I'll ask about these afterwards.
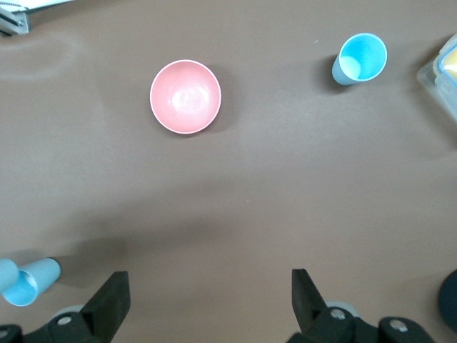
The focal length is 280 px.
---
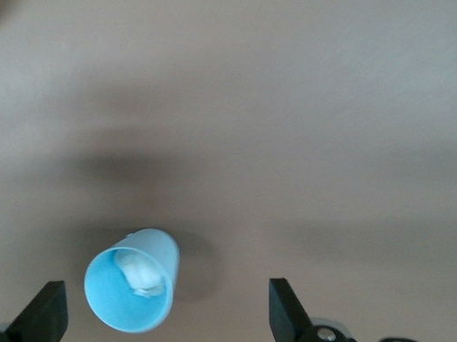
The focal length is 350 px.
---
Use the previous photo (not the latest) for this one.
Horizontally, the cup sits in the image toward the right.
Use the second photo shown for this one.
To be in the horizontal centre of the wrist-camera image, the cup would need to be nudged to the right.
